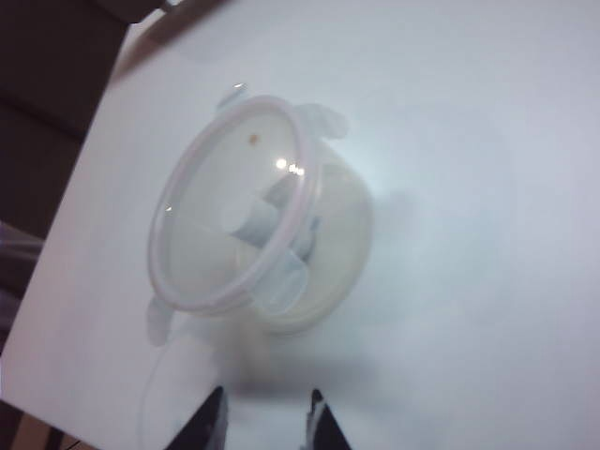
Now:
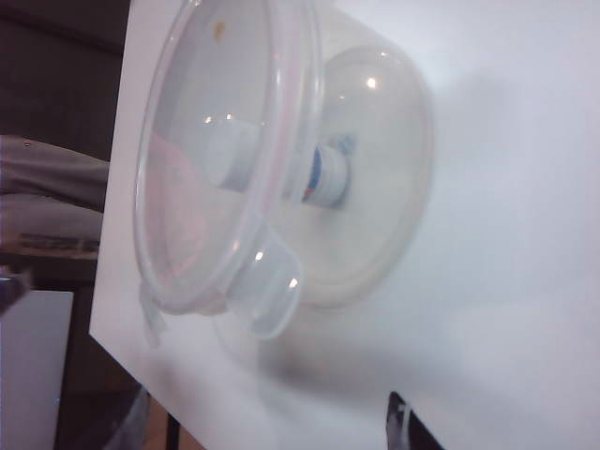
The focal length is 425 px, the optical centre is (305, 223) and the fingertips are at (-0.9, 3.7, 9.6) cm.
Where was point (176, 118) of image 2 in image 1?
[194, 187]
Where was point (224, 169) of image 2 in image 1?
[239, 222]
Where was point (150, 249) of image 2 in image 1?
[164, 269]
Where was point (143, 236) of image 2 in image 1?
[157, 258]
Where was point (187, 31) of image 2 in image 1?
[217, 133]
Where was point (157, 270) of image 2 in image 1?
[172, 285]
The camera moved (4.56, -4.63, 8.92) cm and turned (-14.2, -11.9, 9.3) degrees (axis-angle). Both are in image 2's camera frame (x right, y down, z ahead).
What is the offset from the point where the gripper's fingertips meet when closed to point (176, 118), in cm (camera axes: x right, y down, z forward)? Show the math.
Same point in image 1: (194, 187)
Lens distortion: small
Corrected for the turn = (194, 187) rotated by (14.2, 11.9, -9.3) degrees = (269, 92)
Shift in x = 269 - 176 = 93 px
Pixels from centre = 269 - 305 = -36 px
Depth = (focal length × move right - pixels from centre × move ahead) / shift = (425 × 4.56 - (-36) × 8.92) / 93 = (1938 - (-321.12)) / 93 = 2259.12 / 93 = 24.3 cm
Right of the camera = (x - centre x) × depth / focal length = (176 - 305) × 24.3 / 425 = -7.4 cm
Down from the camera = (y - centre y) × depth / focal length = (118 - 223) × 24.3 / 425 = -6.0 cm
From the fingertips = (right, down, depth) - fingertips = (-7.4, -6.0, 24.3) - (-0.9, 3.7, 9.6) = (-6.5, -9.7, 14.7) cm
Would closing now pinch that exact spot? no
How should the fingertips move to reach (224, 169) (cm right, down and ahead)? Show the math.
Same point in image 1: (239, 222)
Lens distortion: small
Corrected for the turn = (239, 222) rotated by (14.2, 11.9, -9.3) degrees = (319, 119)
Shift in x = 319 - 224 = 95 px
Pixels from centre = 319 - 305 = 14 px
Depth = (focal length × move right - pixels from centre × move ahead) / shift = (425 × 4.56 - 14 × 8.92) / 95 = (1938 - 124.88) / 95 = 1813.12 / 95 = 19.1 cm
Right of the camera = (x - centre x) × depth / focal length = (224 - 305) × 19.1 / 425 = -3.6 cm
Down from the camera = (y - centre y) × depth / focal length = (169 - 223) × 19.1 / 425 = -2.4 cm
From the fingertips = (right, down, depth) - fingertips = (-3.6, -2.4, 19.1) - (-0.9, 3.7, 9.6) = (-2.7, -6.1, 9.5) cm
Would closing now pinch that exact spot? no
